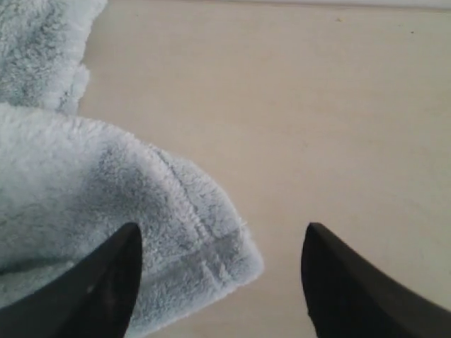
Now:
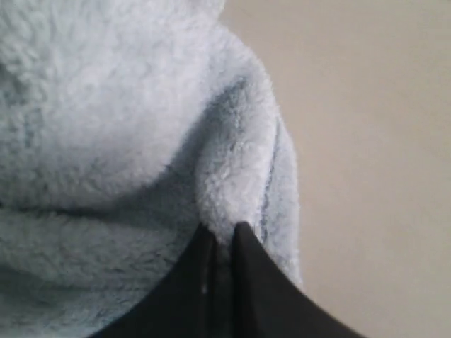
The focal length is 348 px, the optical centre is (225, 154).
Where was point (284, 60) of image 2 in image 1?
[145, 102]
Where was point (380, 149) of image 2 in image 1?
[238, 146]
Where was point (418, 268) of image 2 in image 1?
[293, 231]
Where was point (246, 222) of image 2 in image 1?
moved
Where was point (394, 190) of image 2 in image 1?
[258, 175]
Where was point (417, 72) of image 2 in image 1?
[251, 74]
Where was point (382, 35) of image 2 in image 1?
[216, 54]
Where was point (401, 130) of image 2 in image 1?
[251, 125]
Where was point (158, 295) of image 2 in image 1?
on the gripper
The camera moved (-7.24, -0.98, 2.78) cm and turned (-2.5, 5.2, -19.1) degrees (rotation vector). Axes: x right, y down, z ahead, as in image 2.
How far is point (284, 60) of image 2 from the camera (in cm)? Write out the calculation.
Same point in image 1: (145, 102)
Lens distortion: small
Corrected for the turn = (145, 102) rotated by (2.5, -5.2, 19.1) degrees = (136, 56)
Shift in x = 136 - 284 = -148 px
Pixels from centre = 136 - 225 = -89 px
Depth = (focal length * move right - pixels from centre * move ahead) / shift = (348 * (-7.24) - (-89) * 2.78) / (-148) = (-2519.52 - (-247.42)) / (-148) = -2272.1 / (-148) = 15.4 cm
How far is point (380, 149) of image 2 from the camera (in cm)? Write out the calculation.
Same point in image 1: (238, 146)
Lens distortion: small
Corrected for the turn = (238, 146) rotated by (2.5, -5.2, 19.1) degrees = (211, 131)
Shift in x = 211 - 380 = -169 px
Pixels from centre = 211 - 225 = -14 px
Depth = (focal length * move right - pixels from centre * move ahead) / shift = (348 * (-7.24) - (-14) * 2.78) / (-169) = (-2519.52 - (-38.92)) / (-169) = -2480.6 / (-169) = 14.7 cm
